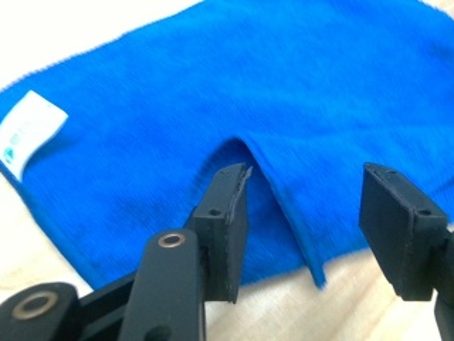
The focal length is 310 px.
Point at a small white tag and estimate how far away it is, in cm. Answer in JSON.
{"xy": [34, 118], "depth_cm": 13.5}
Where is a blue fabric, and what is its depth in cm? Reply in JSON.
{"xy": [302, 88], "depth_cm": 18.4}
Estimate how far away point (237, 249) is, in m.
0.082
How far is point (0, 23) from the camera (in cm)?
17.7
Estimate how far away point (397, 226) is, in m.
0.076
